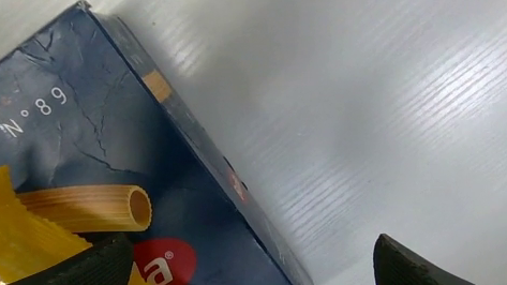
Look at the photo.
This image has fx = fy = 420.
Moving straight along its axis, the tool tip reaches the level of the box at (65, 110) after 4 cm.
To line the gripper up with the box, it needs to move 7 cm left.
